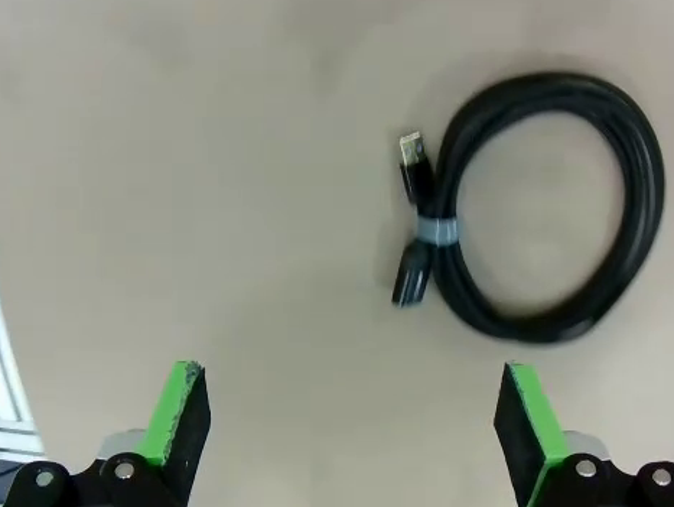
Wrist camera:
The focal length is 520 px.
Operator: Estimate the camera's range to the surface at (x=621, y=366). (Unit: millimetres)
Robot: 318 mm
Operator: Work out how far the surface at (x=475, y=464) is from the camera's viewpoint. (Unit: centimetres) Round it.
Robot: 33 cm
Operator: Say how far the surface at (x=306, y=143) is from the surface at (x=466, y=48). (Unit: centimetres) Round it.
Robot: 9 cm
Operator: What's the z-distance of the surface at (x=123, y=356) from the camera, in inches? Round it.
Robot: 11 in
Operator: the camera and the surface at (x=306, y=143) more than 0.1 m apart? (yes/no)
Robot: yes
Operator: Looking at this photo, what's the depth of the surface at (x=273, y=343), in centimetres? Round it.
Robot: 28 cm
